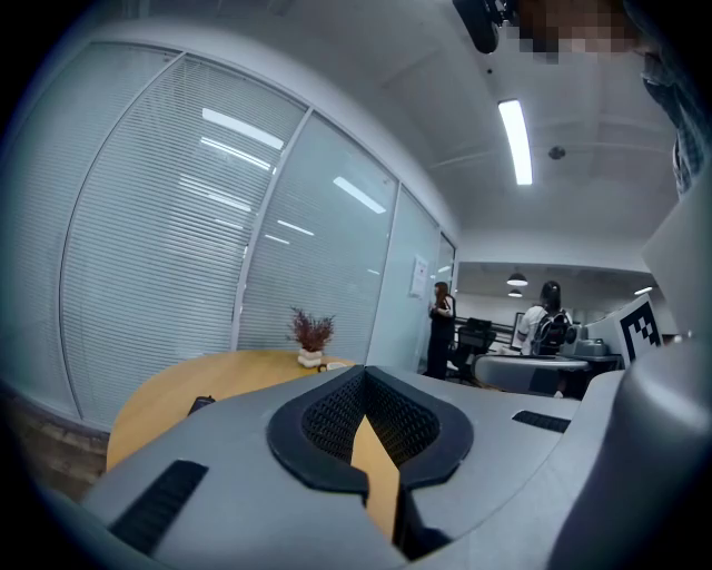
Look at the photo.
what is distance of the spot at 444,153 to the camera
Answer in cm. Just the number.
198.9

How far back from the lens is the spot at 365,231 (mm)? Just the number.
1284

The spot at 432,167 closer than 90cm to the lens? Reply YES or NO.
NO

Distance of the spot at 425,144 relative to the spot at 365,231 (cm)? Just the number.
188.0

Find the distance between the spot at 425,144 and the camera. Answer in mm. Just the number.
1868

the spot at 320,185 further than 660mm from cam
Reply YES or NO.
YES

